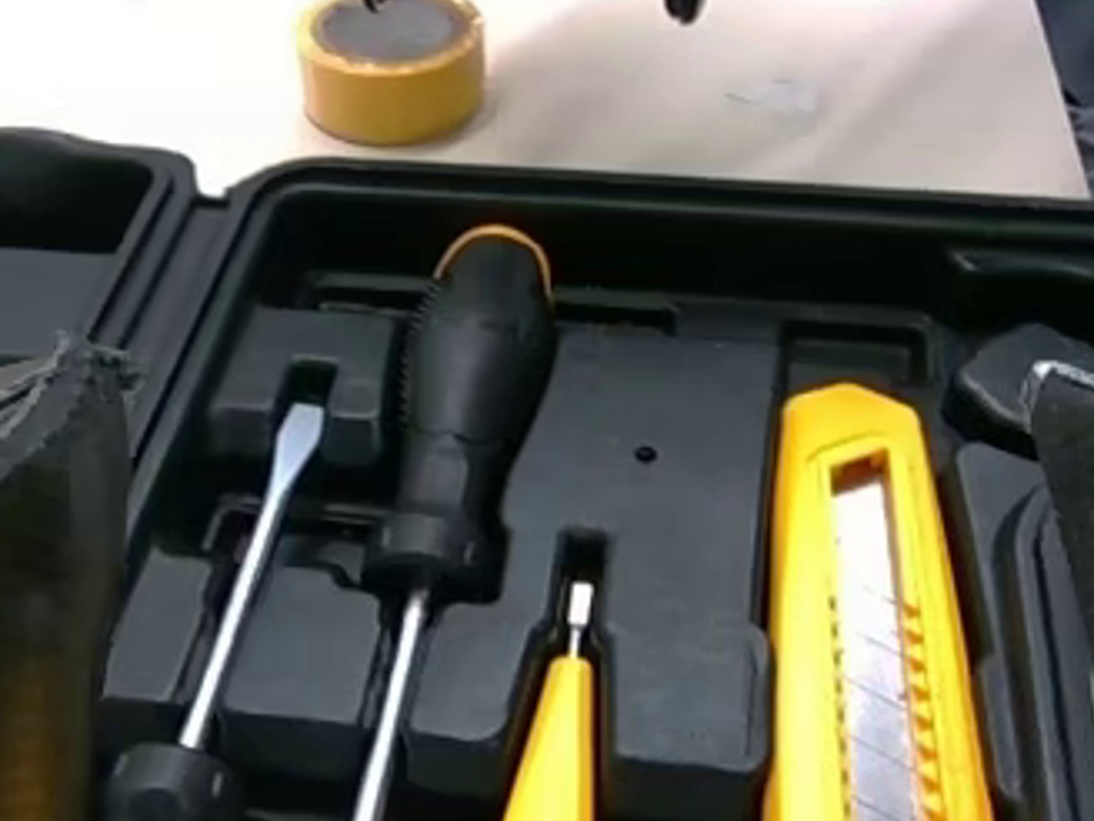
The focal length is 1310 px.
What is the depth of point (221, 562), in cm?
19.8
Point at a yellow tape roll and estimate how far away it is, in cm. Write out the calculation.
Location: (398, 68)
Edge pixels: (301, 65), (481, 65)
Size in the image = 481 − 301 = 180 px
True size ≈ 4.2 cm
Distance from the camera = focal length × true size / size in the image = 1310 × 4.2 / 180 = 30.6 cm
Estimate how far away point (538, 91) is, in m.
0.319
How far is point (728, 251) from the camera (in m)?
0.239
